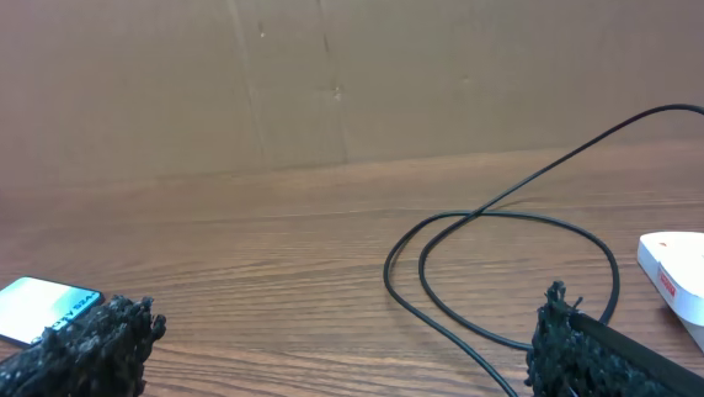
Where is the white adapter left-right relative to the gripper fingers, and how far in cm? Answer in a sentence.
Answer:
That's 24 centimeters to the right.
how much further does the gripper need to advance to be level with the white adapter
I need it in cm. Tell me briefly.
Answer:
Roughly 16 centimeters ahead of the tips.
